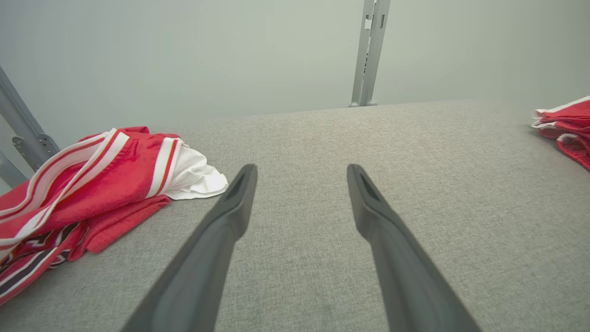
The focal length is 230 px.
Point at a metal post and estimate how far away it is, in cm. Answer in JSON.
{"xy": [368, 56], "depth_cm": 69.9}
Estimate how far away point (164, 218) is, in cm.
22.0
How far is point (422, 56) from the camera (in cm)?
72.5
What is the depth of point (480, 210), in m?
0.220
